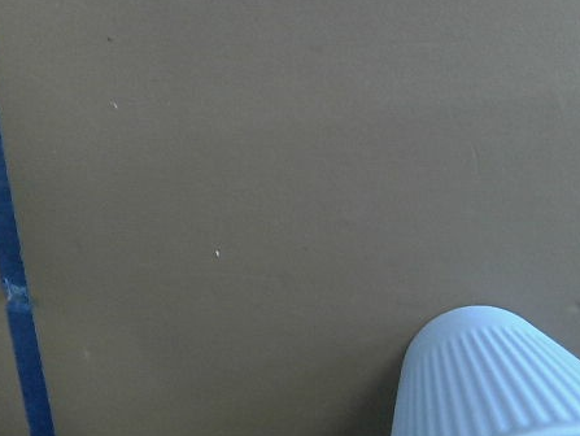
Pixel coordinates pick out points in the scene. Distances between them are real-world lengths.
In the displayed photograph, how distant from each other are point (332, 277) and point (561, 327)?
8.6cm

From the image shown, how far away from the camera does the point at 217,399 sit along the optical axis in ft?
0.764

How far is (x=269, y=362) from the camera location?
229 mm

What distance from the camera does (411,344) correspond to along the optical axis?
0.722 ft

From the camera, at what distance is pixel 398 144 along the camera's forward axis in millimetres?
212

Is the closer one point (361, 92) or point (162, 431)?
point (361, 92)

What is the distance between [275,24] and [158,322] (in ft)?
0.383

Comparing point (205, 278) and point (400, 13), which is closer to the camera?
point (400, 13)

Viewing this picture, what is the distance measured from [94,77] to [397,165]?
0.112 metres

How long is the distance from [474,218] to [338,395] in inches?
3.29

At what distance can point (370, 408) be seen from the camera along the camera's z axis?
22.8cm

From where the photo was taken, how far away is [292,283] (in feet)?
0.733

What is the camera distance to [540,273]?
0.704ft

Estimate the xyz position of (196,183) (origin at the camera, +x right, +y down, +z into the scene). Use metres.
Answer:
(-0.033, -0.012, 0.221)

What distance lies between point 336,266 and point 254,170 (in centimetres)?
4.6

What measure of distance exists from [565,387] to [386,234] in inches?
3.05

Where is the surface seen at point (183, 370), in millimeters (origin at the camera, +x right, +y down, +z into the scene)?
(-40, 57, 232)

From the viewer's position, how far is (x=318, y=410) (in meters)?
0.230

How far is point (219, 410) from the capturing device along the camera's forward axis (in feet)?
0.767

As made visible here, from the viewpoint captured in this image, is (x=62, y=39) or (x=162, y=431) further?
(x=162, y=431)

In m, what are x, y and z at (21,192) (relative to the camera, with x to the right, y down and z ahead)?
(-0.097, -0.009, 0.227)
